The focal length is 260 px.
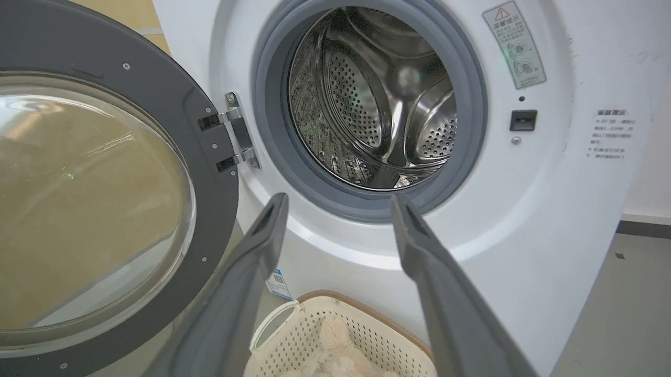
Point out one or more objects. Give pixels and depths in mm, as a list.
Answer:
- small blue label [278, 286]: 649 mm

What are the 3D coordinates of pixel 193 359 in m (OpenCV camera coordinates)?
(-0.030, 0.037, 0.053)

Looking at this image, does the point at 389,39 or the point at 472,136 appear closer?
the point at 472,136

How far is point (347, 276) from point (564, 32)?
1.475 feet

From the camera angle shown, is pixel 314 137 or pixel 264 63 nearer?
pixel 264 63

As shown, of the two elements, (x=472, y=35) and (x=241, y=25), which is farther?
(x=241, y=25)

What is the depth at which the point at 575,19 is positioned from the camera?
19.1 centimetres

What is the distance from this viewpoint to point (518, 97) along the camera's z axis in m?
0.249

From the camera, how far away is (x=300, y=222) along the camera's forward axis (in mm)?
509

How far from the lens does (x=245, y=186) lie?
20.32 inches

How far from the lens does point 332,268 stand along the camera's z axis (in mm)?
504

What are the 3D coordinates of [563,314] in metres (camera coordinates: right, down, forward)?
(0.302, 0.168, 0.322)

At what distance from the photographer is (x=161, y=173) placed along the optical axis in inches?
14.60

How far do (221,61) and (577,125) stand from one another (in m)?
0.457

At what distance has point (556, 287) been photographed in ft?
1.011

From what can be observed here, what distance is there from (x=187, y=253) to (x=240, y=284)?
0.408m

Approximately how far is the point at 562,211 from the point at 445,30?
0.224 metres

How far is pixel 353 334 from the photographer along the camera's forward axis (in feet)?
1.660
